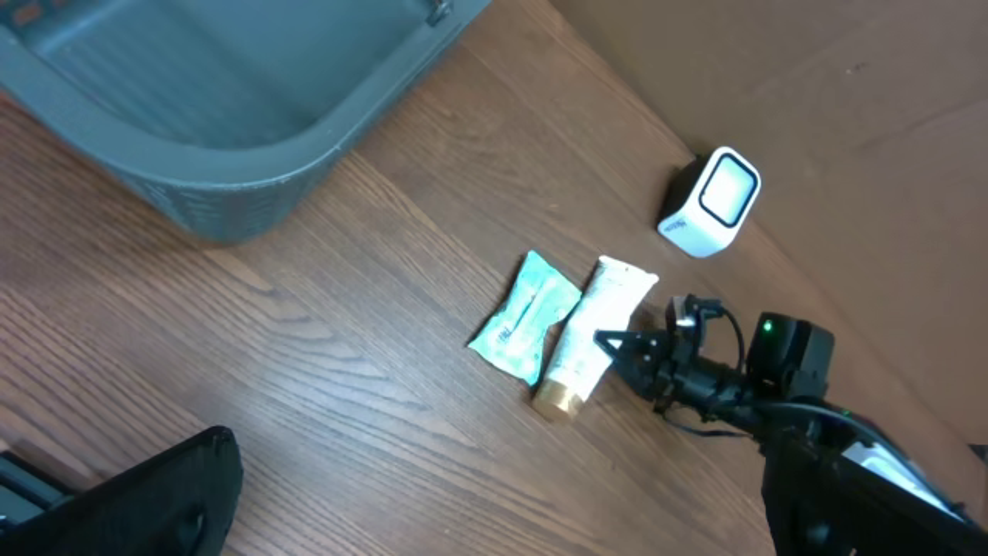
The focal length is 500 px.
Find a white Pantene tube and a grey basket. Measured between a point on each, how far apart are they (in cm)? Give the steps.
White Pantene tube: pixel (622, 283), depth ≈ 60.3 cm
Grey basket: pixel (213, 94), depth ≈ 47.4 cm
Offset across the image ≈ 45.8 cm
Depth offset = 60.3 - 47.4 = 12.9 cm
Straight-line distance = √(offset across the image² + depth offset²) = √(45.8² + 12.9²) = 47.6 cm
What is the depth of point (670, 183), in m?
0.719
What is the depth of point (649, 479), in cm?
59.7
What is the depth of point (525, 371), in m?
0.549
